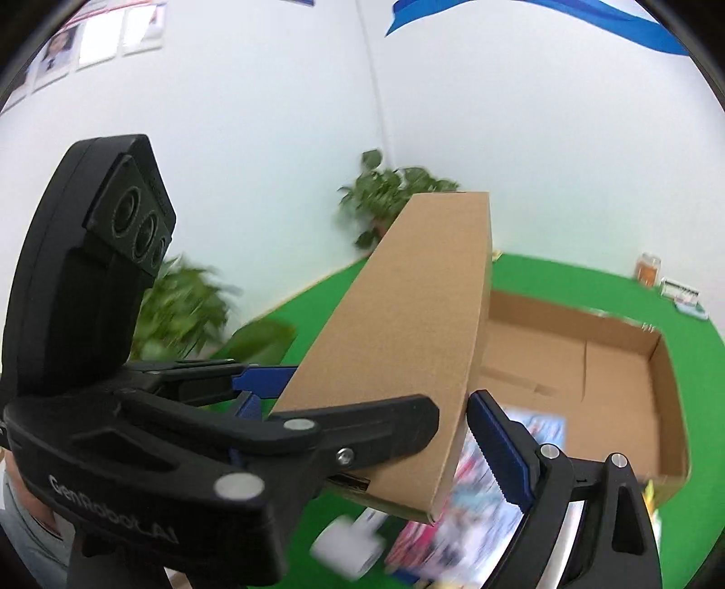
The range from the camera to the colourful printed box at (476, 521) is 18.1 centimetres.
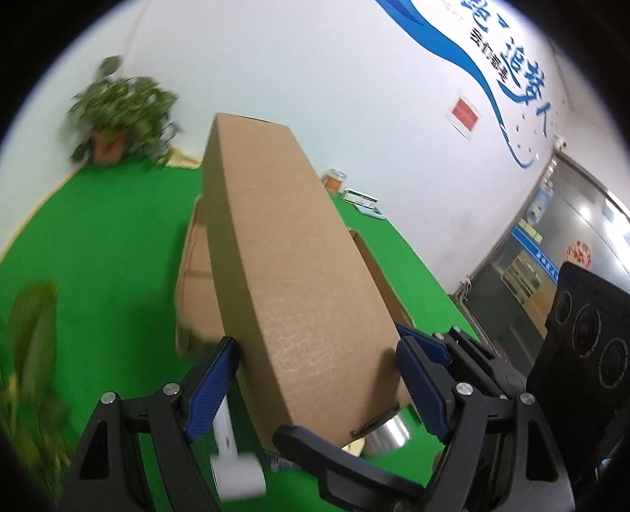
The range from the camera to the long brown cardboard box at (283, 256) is 12.4 centimetres.
